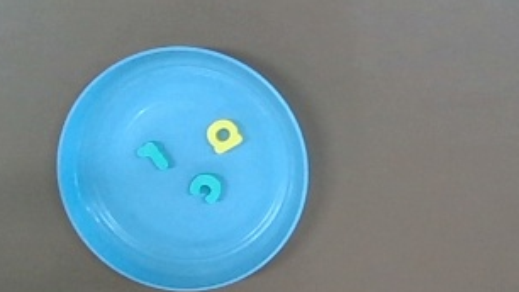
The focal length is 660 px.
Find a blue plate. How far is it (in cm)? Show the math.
Position in the image: (182, 146)
Edge pixels: (58, 169), (307, 169)
Span in pixels = 307 - 58 = 249 px
Actual span ≈ 19.6 cm
Distance = focal length * actual span / span in pixels = 660 * 19.6 / 249 = 52.0 cm
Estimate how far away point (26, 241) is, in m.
0.55
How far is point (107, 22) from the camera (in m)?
0.52
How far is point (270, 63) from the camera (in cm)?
53.0
